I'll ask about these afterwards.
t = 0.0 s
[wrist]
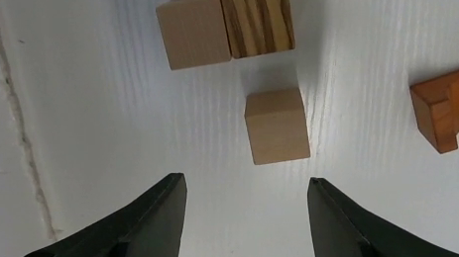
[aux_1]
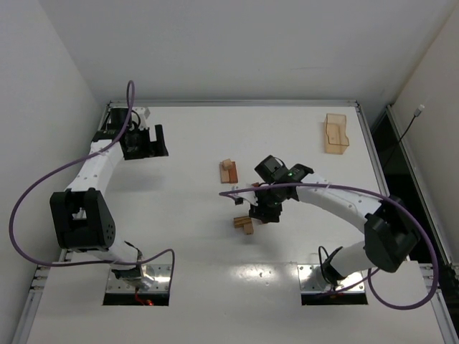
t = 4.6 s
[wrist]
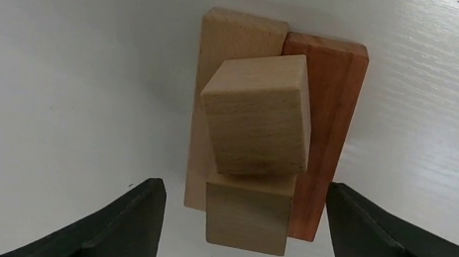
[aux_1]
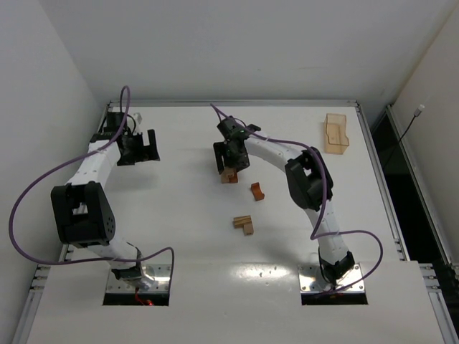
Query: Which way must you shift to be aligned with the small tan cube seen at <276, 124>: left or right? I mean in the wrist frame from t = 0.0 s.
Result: Right
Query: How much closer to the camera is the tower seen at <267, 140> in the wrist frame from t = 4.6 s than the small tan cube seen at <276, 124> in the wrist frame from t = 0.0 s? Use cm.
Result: 7.4cm
